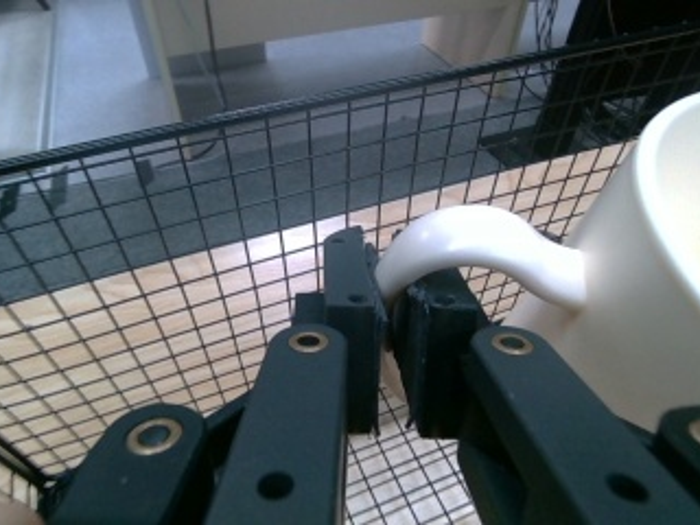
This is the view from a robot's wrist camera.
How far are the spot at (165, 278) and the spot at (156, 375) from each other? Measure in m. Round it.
Roughly 0.07 m.
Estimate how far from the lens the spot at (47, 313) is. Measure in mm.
Maybe 280 mm.
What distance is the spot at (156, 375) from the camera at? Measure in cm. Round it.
Roughly 25 cm.
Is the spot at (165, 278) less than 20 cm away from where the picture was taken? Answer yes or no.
no
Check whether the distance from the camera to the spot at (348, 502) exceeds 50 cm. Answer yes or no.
no
